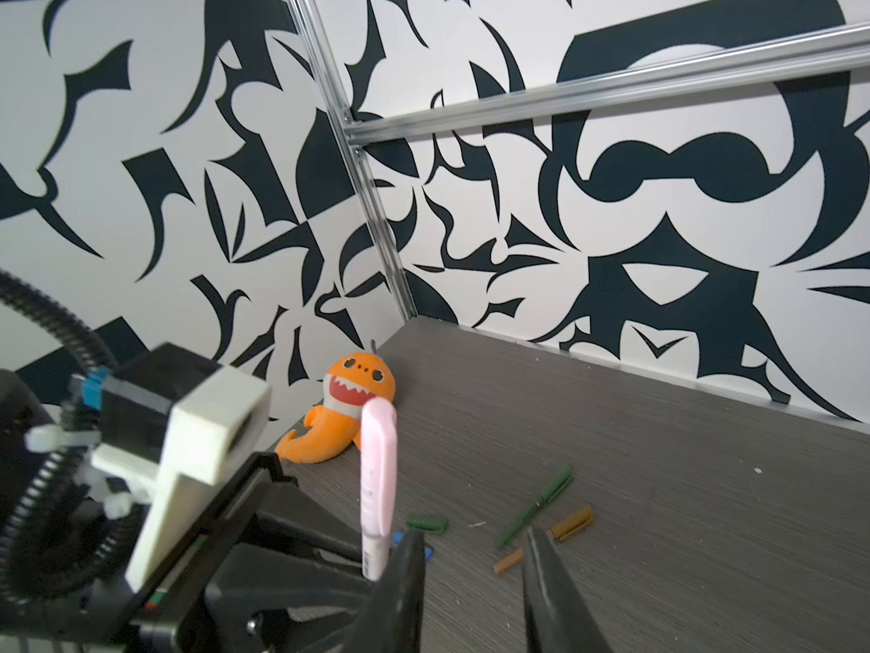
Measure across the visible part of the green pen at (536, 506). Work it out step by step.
Actual size ≈ 13.3 cm
Opposite edges: (498, 547), (572, 470)
Size in the image = √((572 − 498)² + (547 − 470)²) = 107 px
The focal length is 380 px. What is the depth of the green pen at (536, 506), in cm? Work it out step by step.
Distance = focal length × actual size / size in the image = 380 × 13.3 / 107 = 47.2 cm
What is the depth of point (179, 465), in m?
0.140
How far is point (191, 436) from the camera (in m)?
0.137
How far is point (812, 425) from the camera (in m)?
0.507
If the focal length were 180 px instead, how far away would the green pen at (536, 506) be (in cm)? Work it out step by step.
Distance = focal length × actual size / size in the image = 180 × 13.3 / 107 = 22.4 cm
